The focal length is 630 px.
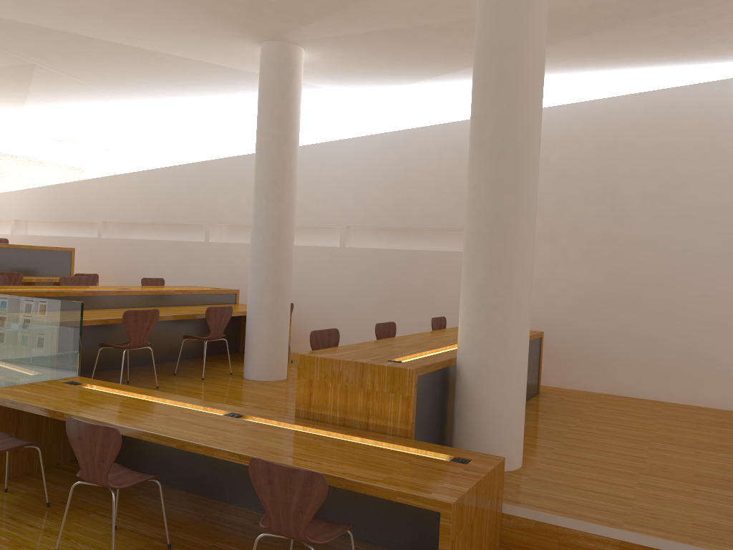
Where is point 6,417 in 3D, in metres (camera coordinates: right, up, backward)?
(-2.35, -0.93, -4.14)

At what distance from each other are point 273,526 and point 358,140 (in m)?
5.82

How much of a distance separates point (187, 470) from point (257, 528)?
0.76m

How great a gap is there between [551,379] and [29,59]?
7.02 m

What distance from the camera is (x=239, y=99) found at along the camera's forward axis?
8.35 metres

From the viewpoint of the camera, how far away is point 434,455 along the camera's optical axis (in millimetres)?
3201

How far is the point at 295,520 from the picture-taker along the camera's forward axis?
102 inches

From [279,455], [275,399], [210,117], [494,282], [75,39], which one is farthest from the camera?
[210,117]

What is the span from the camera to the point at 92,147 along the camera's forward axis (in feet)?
33.5

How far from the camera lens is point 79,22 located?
20.5ft

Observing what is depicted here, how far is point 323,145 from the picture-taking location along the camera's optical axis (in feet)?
26.4

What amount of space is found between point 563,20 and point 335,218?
3.72 meters

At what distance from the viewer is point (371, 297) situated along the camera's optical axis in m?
7.68

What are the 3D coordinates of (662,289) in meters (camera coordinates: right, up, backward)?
(2.89, -0.14, -6.19)

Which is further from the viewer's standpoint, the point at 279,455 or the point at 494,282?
the point at 494,282

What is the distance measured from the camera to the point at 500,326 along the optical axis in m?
3.68

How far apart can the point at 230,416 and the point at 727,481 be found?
9.67ft

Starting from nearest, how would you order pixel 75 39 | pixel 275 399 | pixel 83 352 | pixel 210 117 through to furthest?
pixel 275 399 < pixel 83 352 < pixel 75 39 < pixel 210 117

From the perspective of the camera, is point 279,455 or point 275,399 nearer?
point 279,455

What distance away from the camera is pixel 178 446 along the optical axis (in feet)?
10.5

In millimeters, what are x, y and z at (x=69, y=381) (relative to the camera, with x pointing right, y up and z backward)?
(-2085, -747, -4460)

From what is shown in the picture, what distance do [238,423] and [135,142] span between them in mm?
7411
